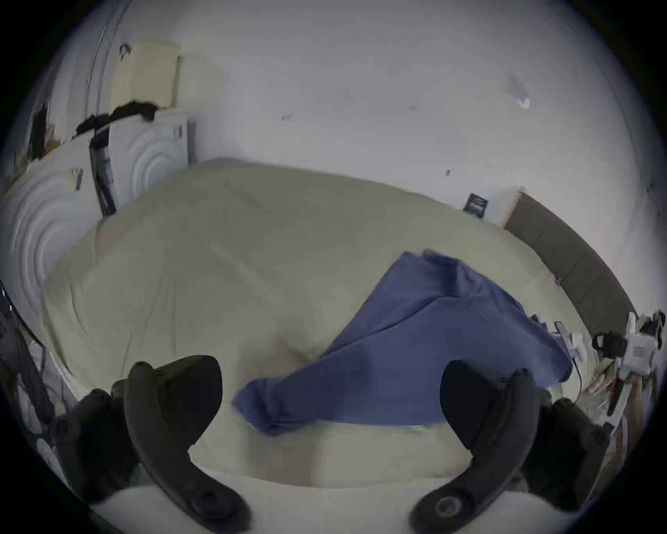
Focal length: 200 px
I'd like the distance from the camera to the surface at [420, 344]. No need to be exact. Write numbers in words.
thirty centimetres
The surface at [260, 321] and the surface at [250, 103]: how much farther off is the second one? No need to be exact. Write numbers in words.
fifty centimetres
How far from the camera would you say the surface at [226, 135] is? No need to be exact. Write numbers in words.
ninety centimetres
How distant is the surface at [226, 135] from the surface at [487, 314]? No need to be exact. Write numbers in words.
one hundred forty-six centimetres
